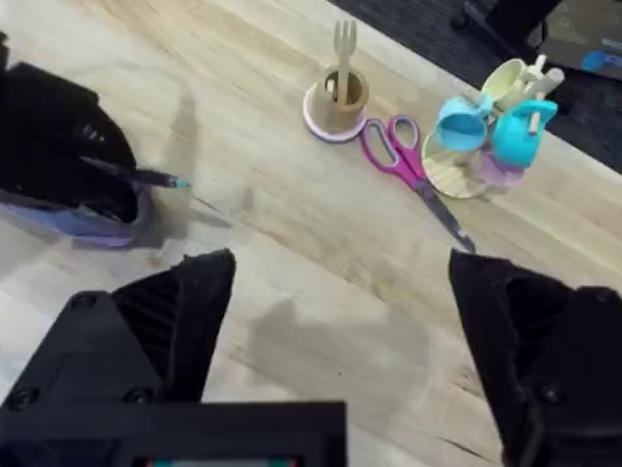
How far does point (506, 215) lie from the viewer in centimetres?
59.3

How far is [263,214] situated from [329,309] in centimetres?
13.4

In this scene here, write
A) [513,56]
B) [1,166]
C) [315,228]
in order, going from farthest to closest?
[513,56]
[315,228]
[1,166]

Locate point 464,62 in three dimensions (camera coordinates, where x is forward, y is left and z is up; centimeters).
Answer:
(163.4, -54.2, 60.2)

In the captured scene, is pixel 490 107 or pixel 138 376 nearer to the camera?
pixel 138 376

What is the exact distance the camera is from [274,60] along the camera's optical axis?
0.596 meters

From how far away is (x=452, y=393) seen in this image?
54.2cm

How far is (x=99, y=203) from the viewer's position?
38.3cm

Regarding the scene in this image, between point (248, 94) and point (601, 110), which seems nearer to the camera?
point (248, 94)

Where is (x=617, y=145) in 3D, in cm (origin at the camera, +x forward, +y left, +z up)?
(164.3, -110.6, 31.6)

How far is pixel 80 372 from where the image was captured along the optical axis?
4.67 inches

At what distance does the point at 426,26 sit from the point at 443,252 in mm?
1340

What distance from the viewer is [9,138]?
301 mm

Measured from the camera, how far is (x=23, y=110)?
311 millimetres

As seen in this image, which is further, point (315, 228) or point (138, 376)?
point (315, 228)

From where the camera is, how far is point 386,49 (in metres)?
0.618

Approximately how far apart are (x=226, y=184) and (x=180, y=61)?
0.164 meters

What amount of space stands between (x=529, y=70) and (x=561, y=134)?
137.5 cm

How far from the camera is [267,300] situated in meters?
0.538

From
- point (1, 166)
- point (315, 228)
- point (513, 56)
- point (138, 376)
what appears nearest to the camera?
point (138, 376)

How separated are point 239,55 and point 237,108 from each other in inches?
2.80

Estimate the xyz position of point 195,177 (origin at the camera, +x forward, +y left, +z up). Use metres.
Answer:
(0.556, 0.133, 0.065)

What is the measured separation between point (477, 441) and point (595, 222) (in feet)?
1.055
